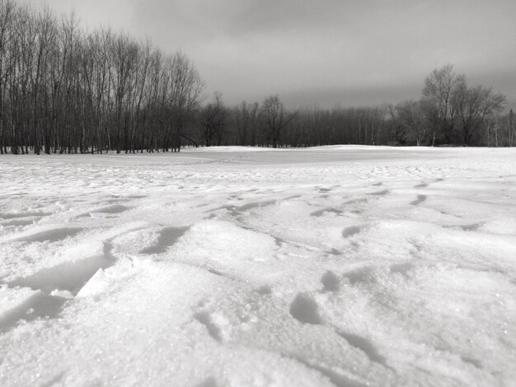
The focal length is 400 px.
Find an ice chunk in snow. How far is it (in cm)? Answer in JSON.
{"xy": [94, 285], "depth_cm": 117.3}
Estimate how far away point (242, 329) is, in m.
0.94
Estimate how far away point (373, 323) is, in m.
0.99
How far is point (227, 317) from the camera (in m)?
0.98
